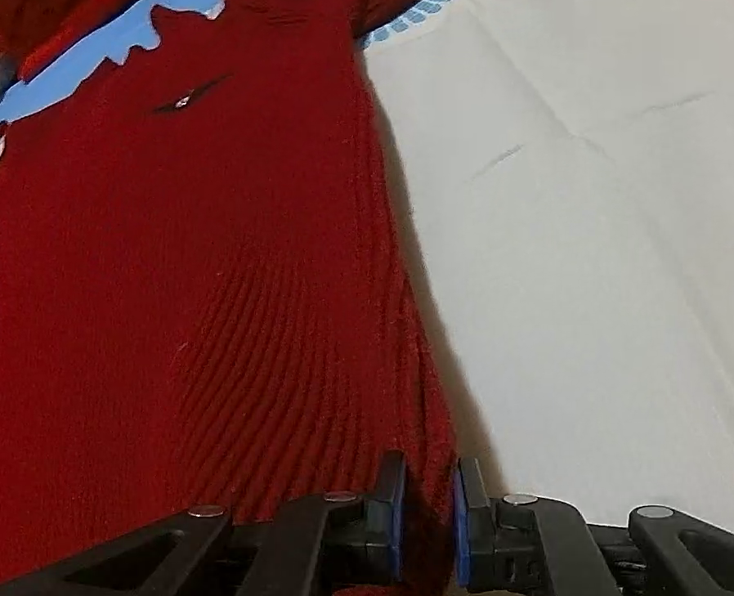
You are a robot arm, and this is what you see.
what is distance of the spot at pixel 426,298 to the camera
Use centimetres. The spot at pixel 426,298 sits about 24.6 centimetres away.
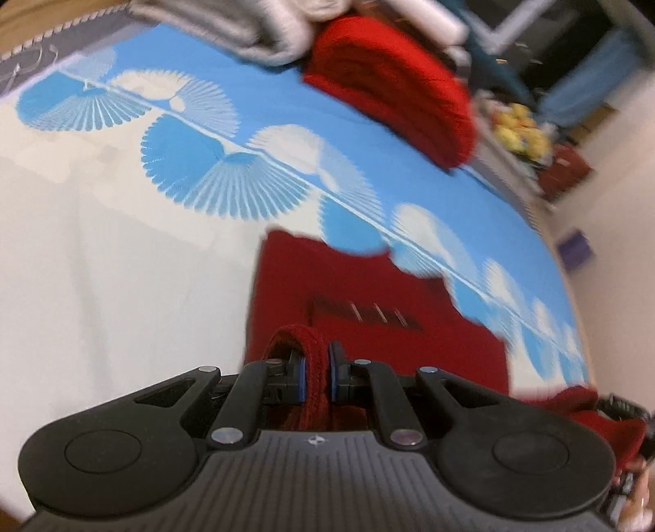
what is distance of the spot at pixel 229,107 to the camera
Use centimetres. The spot at pixel 229,107 sits about 48.1 centimetres away.
